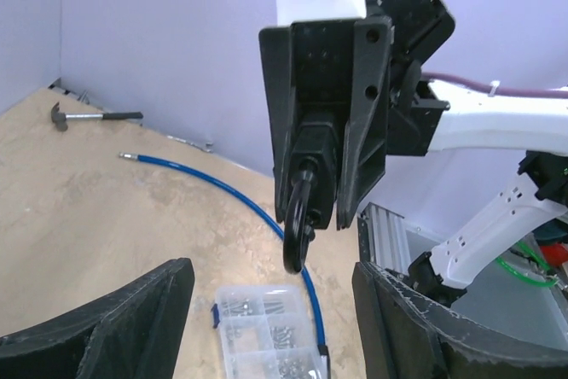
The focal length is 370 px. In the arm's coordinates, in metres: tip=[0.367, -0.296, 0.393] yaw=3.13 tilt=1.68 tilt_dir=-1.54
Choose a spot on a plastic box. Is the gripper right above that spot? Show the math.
Plastic box: pixel (274, 364)
Going straight down, the gripper lands: below the picture
Error right in the picture ≈ 0.120 m
Error up in the picture ≈ 0.130 m
Picture right, in the arm's axes = (cos(yaw), sin(yaw)) = (cos(3.13), sin(3.13)) = (-1.000, 0.012)
Picture up, in the arm's axes = (-sin(yaw), cos(yaw)) = (-0.012, -1.000)
Move = error right × picture right + error up × picture up = 0.120 × (-1.000, 0.012) + 0.130 × (-0.012, -1.000) = (-0.122, -0.129) m
Goal = tip + move = (0.367, -0.296) + (-0.122, -0.129) = (0.245, -0.425) m
Length of the move = √((-0.122)² + (-0.129)²) = 0.178 m
Lined up (within 0.02 m)? 0.178 ≥ 0.02, so no
